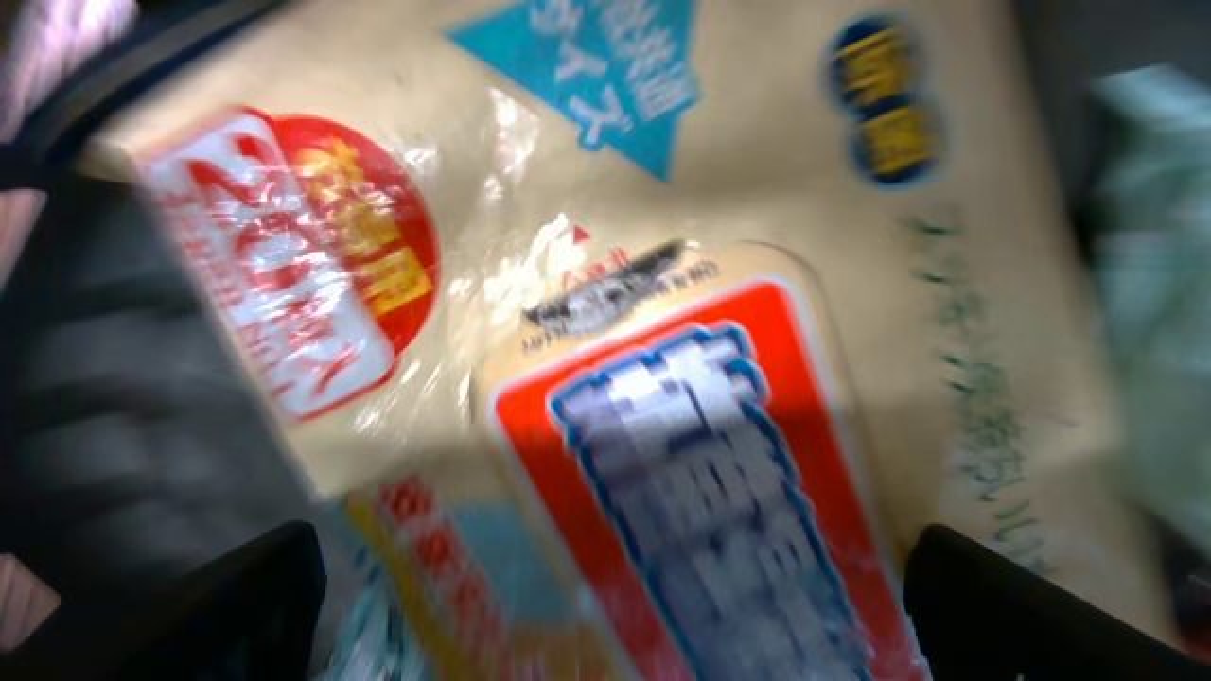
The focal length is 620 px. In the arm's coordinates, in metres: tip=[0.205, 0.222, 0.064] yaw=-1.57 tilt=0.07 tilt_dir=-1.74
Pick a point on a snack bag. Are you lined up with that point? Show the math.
Snack bag: pixel (553, 218)
Where the gripper would land: (604, 558)
Offset right in the image ≈ -0.007 m
Offset up in the image ≈ 0.052 m
Image right, in the arm's axes = (cos(yaw), sin(yaw)) = (cos(-1.57), sin(-1.57)) = (0.001, -1.000)
Image up, in the arm's axes = (-sin(yaw), cos(yaw)) = (1.000, 0.001)
Move = offset right * image right + offset up * image up = -0.007 * (0.001, -1.000) + 0.052 * (1.000, 0.001) = (0.052, 0.007) m
New position = tip + move = (0.205, 0.222) + (0.052, 0.007) = (0.257, 0.229) m
Distance to move = sqrt(0.052^2 + 0.007^2) = 0.052 m
Lined up (within 0.02 m)? 0.052 >= 0.02, so no
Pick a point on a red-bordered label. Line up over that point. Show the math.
Red-bordered label: pixel (299, 224)
Where the gripper would land: (604, 558)
Offset right in the image ≈ -0.038 m
Offset up in the image ≈ 0.051 m
Image right, in the arm's axes = (cos(yaw), sin(yaw)) = (cos(-1.57), sin(-1.57)) = (0.001, -1.000)
Image up, in the arm's axes = (-sin(yaw), cos(yaw)) = (1.000, 0.001)
Move = offset right * image right + offset up * image up = -0.038 * (0.001, -1.000) + 0.051 * (1.000, 0.001) = (0.051, 0.038) m
New position = tip + move = (0.205, 0.222) + (0.051, 0.038) = (0.256, 0.260) m
Distance to move = sqrt(0.051^2 + 0.038^2) = 0.064 m
Already lined up (within 0.02 m)? 0.064 >= 0.02, so no
